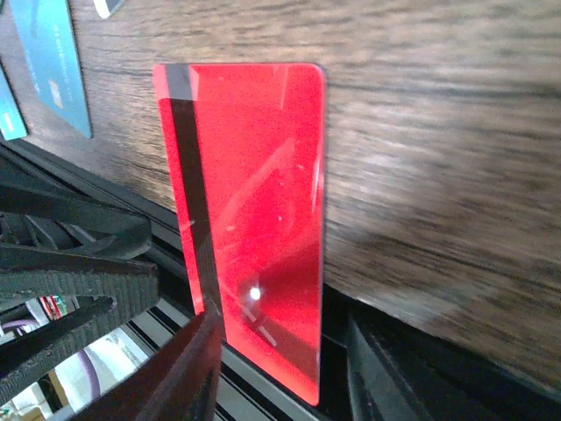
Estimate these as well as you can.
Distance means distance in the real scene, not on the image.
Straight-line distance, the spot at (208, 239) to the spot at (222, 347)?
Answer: 4.3 centimetres.
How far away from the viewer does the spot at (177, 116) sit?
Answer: 9.0 centimetres.
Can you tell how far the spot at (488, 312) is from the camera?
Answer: 5.3 centimetres.
